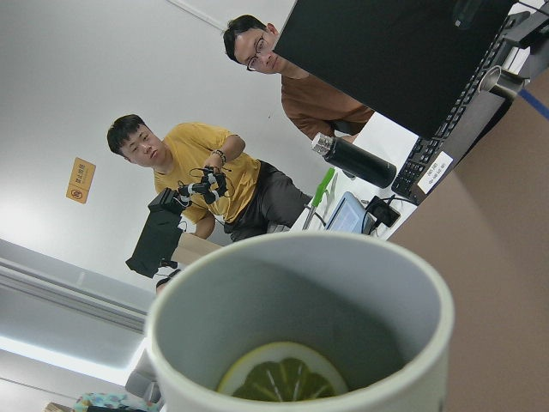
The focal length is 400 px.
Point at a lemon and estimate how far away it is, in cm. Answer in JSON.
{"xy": [279, 371], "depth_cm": 15.1}
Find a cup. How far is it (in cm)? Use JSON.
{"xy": [352, 296], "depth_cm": 15.4}
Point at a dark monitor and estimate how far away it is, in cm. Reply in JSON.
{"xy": [401, 56], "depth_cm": 62.8}
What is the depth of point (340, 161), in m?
1.001
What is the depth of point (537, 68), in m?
0.657
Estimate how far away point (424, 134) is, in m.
0.684
